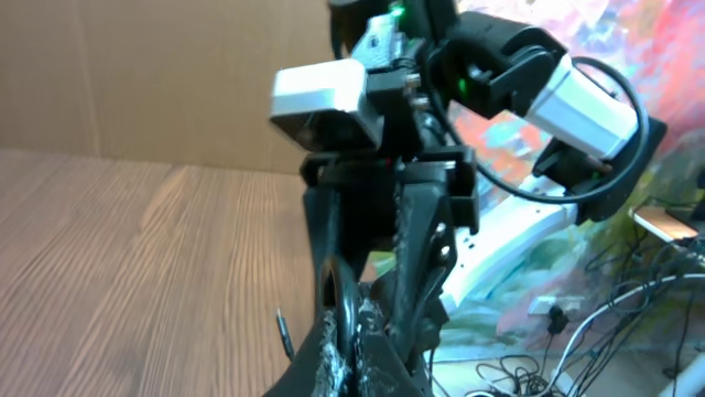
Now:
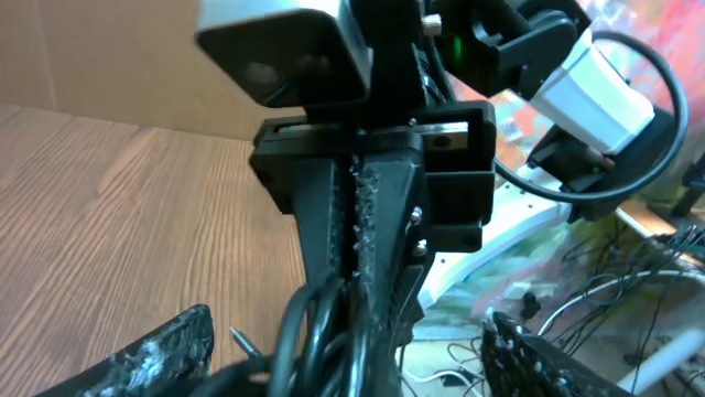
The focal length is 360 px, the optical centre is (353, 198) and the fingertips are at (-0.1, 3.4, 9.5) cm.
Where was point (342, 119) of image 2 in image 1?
[364, 158]
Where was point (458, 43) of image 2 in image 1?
[462, 80]
